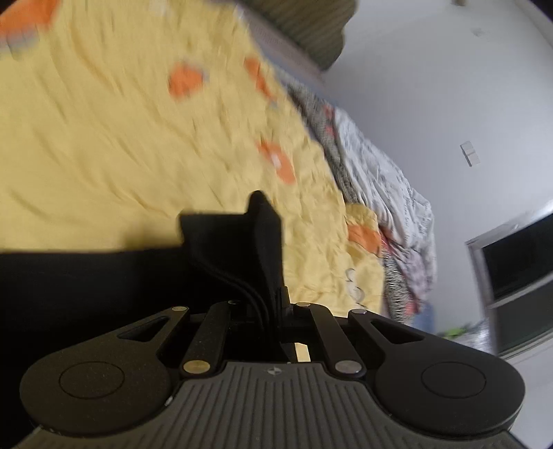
**Checking: how far is the black pants @ <86, 287> from the yellow bedspread @ <121, 138>? Use a full sentence.**
The distance from the black pants @ <86, 287> to the yellow bedspread @ <121, 138> is 0.132 m.

**How far off is the yellow bedspread @ <121, 138> from whoever took this picture? Use a full sentence.**
In this image, the depth of the yellow bedspread @ <121, 138> is roughly 0.189 m.

**What's the distance from my viewpoint to the black pants @ <86, 287>? Use a full sentence.**
The black pants @ <86, 287> has a depth from the camera of 0.130 m.

**Estimate, in the real 3D scene, the distance from the spot at <283, 47> to the spot at <385, 105>. Use a full sentence.**
The distance of the spot at <283, 47> from the spot at <385, 105> is about 0.993 m.

